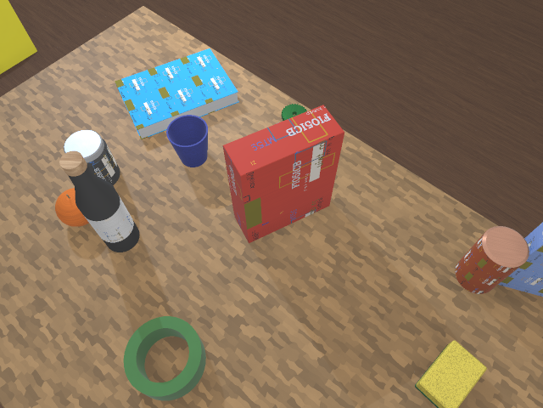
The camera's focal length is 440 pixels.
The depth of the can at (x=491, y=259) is 63.3 centimeters.
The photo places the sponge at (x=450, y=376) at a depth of 63.7 centimeters.
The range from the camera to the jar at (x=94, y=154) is 75.6 centimeters.
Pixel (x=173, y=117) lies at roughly 89.5 centimeters from the camera.
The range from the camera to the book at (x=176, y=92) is 92.3 centimeters.
